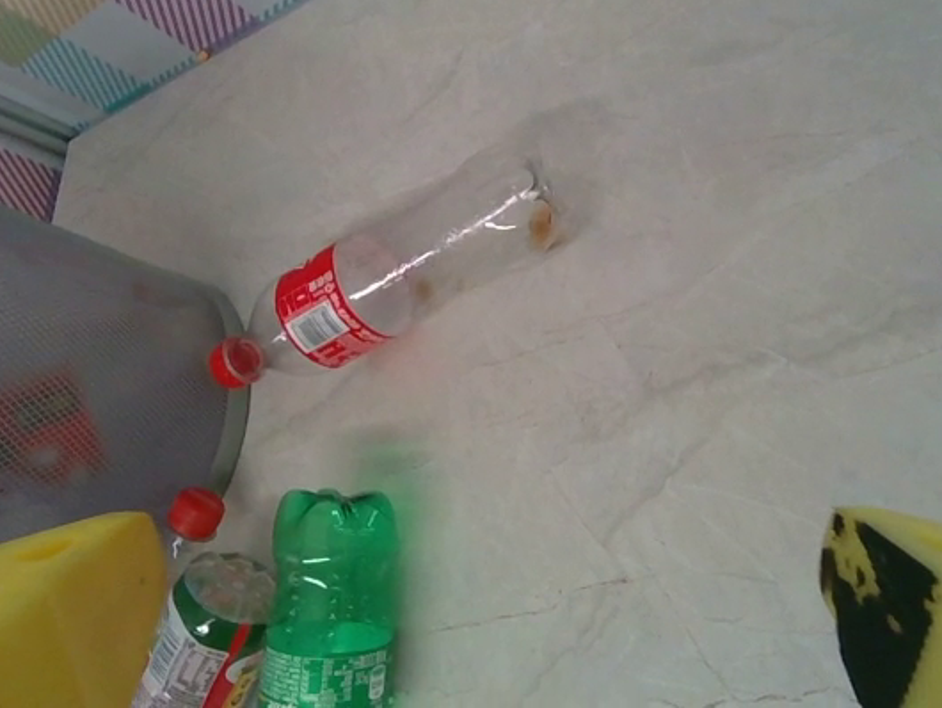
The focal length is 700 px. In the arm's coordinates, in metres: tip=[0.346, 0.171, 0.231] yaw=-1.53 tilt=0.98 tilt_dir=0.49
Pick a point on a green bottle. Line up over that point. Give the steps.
Green bottle: pixel (326, 602)
Where the gripper would land: (806, 555)
Offset right in the picture: about -0.201 m
Offset up in the picture: about -0.017 m
Picture right, in the arm's axes = (cos(yaw), sin(yaw)) = (cos(-1.53), sin(-1.53)) = (0.041, -0.999)
Picture up, in the arm's axes = (-sin(yaw), cos(yaw)) = (0.999, 0.041)
Move = offset right * picture right + offset up * picture up = -0.201 * (0.041, -0.999) + (-0.017) * (0.999, 0.041) = (-0.025, 0.200) m
Target = tip + move = (0.346, 0.171) + (-0.025, 0.200) = (0.321, 0.371) m
Distance to move = sqrt((-0.025)^2 + 0.200^2) = 0.202 m
Already lined up (within 0.02 m)? 0.202 >= 0.02, so no
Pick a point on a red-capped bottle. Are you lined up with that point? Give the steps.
Red-capped bottle: pixel (381, 290)
Where the gripper would land: (806, 555)
Offset right in the picture: about -0.169 m
Offset up in the picture: about 0.127 m
Picture right, in the arm's axes = (cos(yaw), sin(yaw)) = (cos(-1.53), sin(-1.53)) = (0.041, -0.999)
Picture up, in the arm's axes = (-sin(yaw), cos(yaw)) = (0.999, 0.041)
Move = offset right * picture right + offset up * picture up = -0.169 * (0.041, -0.999) + 0.127 * (0.999, 0.041) = (0.120, 0.174) m
Target = tip + move = (0.346, 0.171) + (0.120, 0.174) = (0.466, 0.345) m
Distance to move = sqrt(0.120^2 + 0.174^2) = 0.211 m
Lined up (within 0.02 m)? 0.211 >= 0.02, so no
